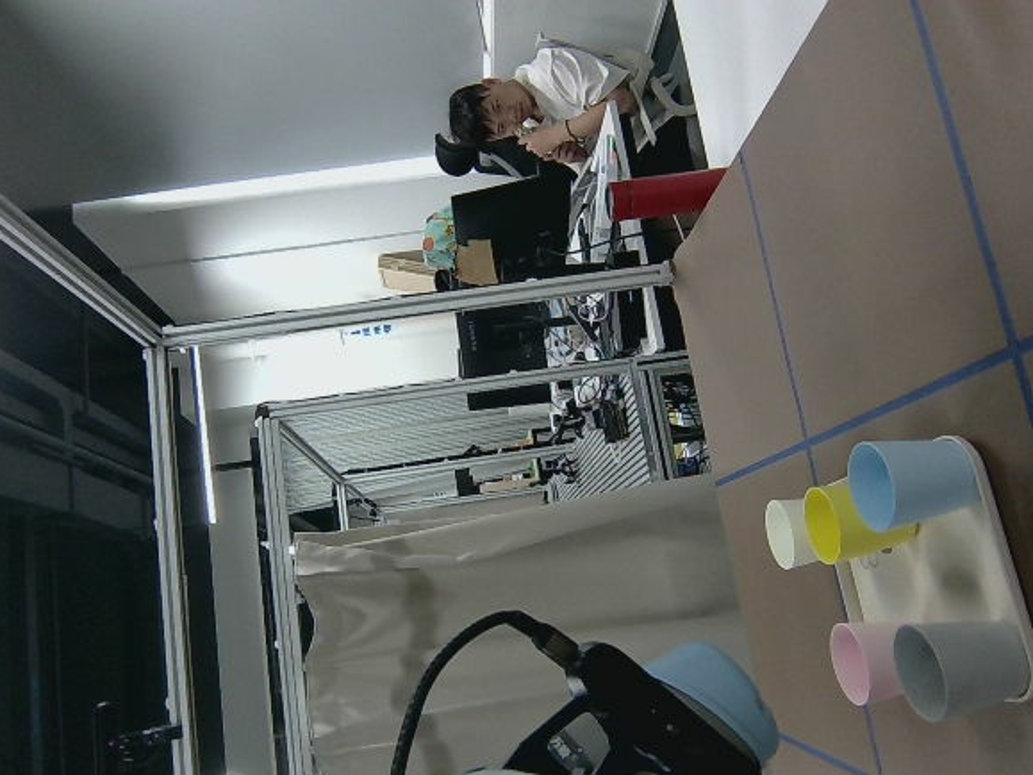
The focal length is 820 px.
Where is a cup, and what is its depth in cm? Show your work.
Location: (905, 483)
Endpoints: (903, 442), (922, 518)
Span in pixels = sqrt((922 - 903)^2 + (518 - 442)^2) = 78 px
Physical span: about 6.3 cm
Distance = focal length * physical span / span in pixels = 820 * 6.3 / 78 = 66.2 cm
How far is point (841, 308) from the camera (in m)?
0.88
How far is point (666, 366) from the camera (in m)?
2.06
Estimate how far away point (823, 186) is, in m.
0.88
